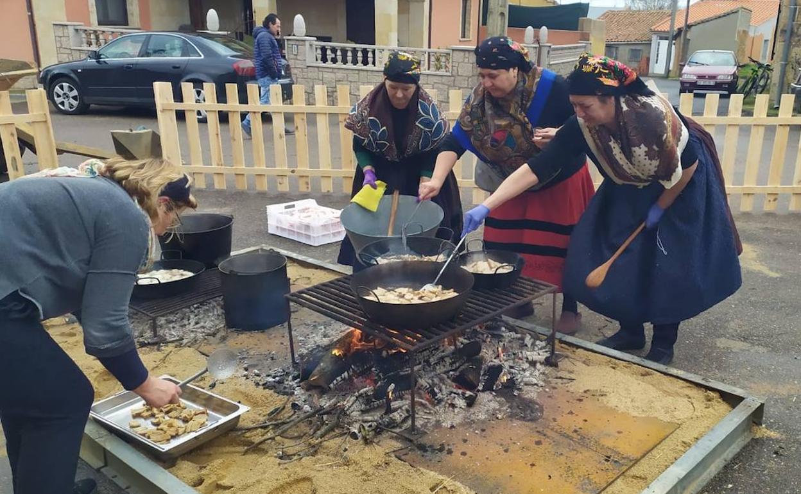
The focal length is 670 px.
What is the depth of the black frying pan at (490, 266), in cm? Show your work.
Opposite edges: (458, 261), (523, 261)
Real size ≈ 36.9 cm
Size in the image = 523 - 458 = 65 px
Depth = focal length · real size / size in the image = 670 · 36.9 / 65 = 380.4 cm
